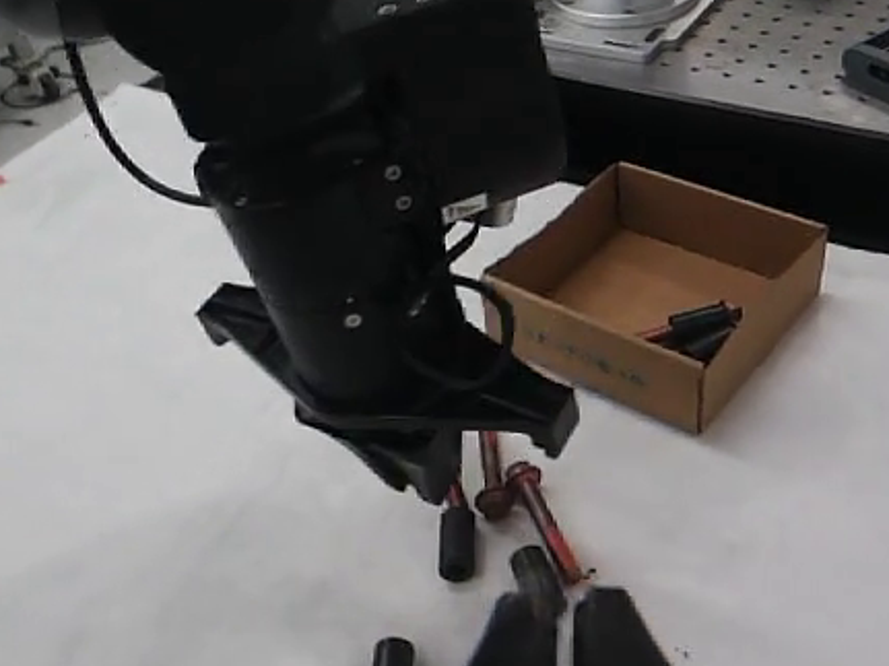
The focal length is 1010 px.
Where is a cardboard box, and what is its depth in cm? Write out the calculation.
Pixel: (764, 326)
Opposite edges: (533, 236), (780, 340)
Apparent size = sqrt((780 - 533)^2 + (340 - 236)^2) = 268 px
True size ≈ 16.0 cm
Distance from the camera = focal length * true size / apparent size = 1010 * 16.0 / 268 = 60.3 cm
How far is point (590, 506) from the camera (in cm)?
51.5
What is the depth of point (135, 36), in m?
0.27
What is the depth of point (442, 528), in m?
0.50
